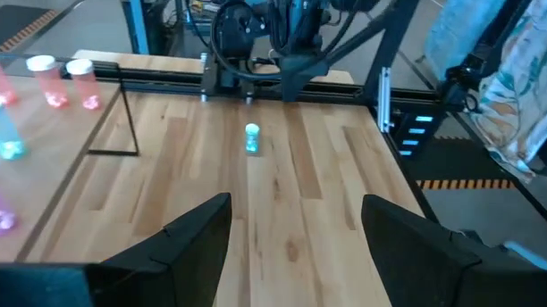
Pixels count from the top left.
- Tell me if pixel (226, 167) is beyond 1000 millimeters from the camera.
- nope
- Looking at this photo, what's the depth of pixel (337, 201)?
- Along the camera's viewing axis, pixel (337, 201) is 514 millimeters out.
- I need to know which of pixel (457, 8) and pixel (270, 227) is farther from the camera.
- In terms of distance to the camera, between pixel (457, 8) and pixel (270, 227) the larger belongs to pixel (457, 8).
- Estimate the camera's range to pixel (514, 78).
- The photo places pixel (514, 78) at a depth of 2371 millimeters.
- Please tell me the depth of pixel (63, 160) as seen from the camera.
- The depth of pixel (63, 160) is 315 millimeters.
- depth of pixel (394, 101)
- The depth of pixel (394, 101) is 750 millimeters.
